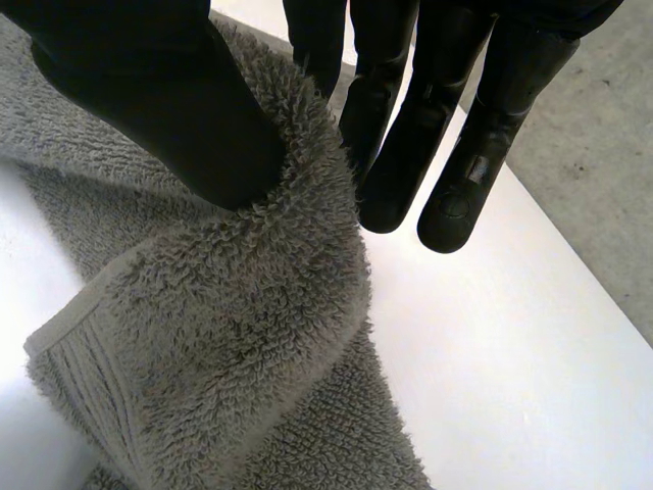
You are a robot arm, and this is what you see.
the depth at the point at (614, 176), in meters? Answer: Approximately 0.559 meters.
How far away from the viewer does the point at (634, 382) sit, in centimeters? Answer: I'd estimate 51.5 centimeters.
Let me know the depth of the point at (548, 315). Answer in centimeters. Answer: That's 50.4 centimeters.
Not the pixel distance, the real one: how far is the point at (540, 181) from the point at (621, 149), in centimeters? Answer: Estimated: 11.1 centimeters.
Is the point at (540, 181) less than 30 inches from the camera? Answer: yes
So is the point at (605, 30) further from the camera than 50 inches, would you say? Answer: no
